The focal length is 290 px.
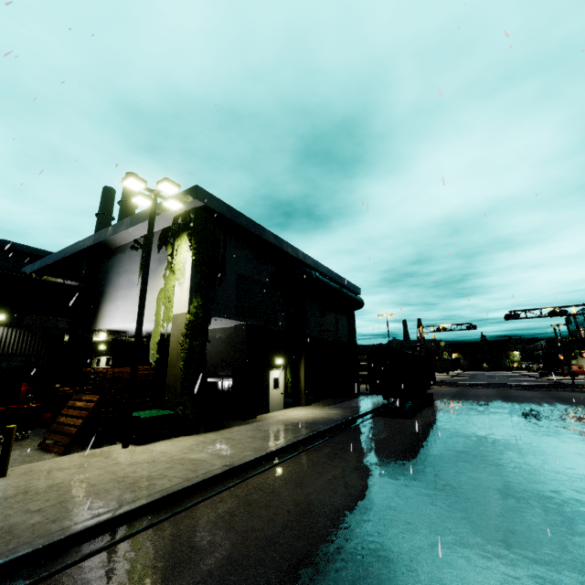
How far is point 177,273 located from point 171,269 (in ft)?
5.09

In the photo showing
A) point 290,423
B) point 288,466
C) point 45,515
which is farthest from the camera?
point 290,423

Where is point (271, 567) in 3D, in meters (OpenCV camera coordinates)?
(-0.32, 4.09, 4.35)

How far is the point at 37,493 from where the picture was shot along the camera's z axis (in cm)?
641

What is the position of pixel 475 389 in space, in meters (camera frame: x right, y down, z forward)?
(21.60, 11.47, 34.47)

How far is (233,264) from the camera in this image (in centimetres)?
1627

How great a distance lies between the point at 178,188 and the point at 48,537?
10906 mm

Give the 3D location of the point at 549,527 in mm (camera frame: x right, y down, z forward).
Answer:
(4670, 4272, 5309)

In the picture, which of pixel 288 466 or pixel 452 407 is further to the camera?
pixel 452 407

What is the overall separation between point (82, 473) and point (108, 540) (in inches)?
138

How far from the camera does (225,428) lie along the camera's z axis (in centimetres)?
1302

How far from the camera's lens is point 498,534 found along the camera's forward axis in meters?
5.13

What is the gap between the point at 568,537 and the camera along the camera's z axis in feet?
16.4

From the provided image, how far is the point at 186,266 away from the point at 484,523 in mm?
12690

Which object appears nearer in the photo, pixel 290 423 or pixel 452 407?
pixel 290 423

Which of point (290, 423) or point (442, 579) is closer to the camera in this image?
point (442, 579)

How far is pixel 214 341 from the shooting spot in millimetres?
17594

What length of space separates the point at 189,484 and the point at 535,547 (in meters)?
6.60

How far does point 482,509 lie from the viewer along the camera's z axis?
6.01 meters

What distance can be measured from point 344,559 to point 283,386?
1443cm

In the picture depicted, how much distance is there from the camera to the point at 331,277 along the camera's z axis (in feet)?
81.6

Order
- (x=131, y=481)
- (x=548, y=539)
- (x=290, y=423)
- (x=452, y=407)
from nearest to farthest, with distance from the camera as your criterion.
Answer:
(x=548, y=539), (x=131, y=481), (x=290, y=423), (x=452, y=407)

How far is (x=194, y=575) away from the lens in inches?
165
